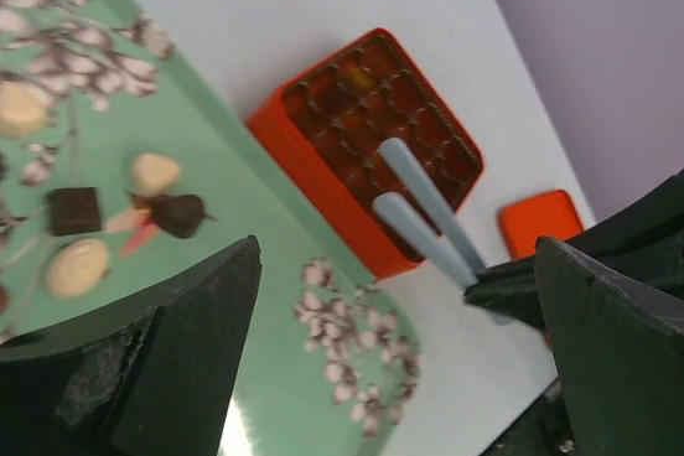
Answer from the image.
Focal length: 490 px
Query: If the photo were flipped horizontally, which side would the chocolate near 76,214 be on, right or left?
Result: right
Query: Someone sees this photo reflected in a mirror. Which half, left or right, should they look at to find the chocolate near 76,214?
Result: right
